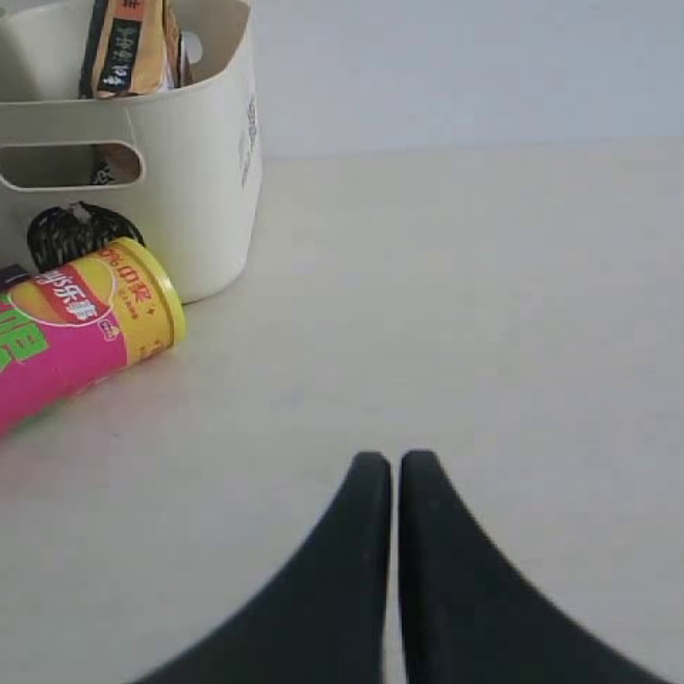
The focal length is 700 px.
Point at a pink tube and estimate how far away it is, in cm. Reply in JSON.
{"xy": [50, 349], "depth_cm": 35.5}
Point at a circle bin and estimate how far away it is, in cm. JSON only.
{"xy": [223, 171], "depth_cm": 43.7}
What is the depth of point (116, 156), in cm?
40.8
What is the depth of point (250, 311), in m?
0.461
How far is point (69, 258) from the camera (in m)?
0.433
